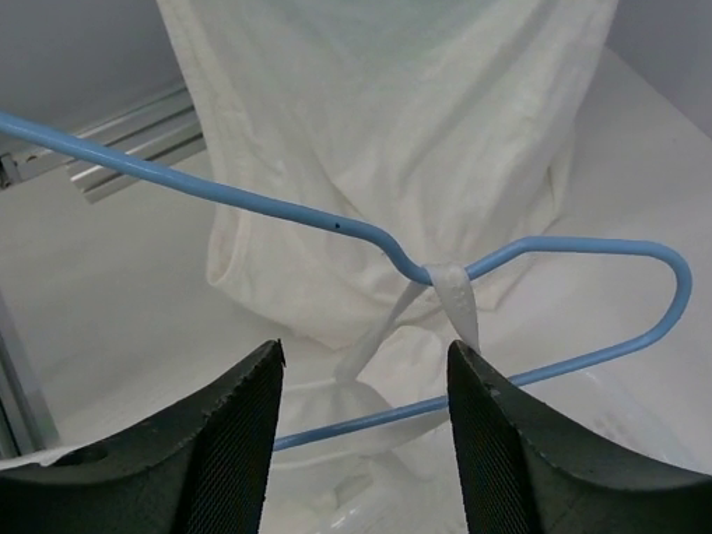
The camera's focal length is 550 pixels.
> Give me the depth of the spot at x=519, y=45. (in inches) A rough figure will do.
Estimated at 15 inches.
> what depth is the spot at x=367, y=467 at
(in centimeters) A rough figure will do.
I'd estimate 43 centimeters.
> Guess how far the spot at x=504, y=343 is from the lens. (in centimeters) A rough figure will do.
I'd say 48 centimeters.
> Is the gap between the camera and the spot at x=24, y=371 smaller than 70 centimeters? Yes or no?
Yes.
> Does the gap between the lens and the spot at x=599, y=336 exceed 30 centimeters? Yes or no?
Yes.
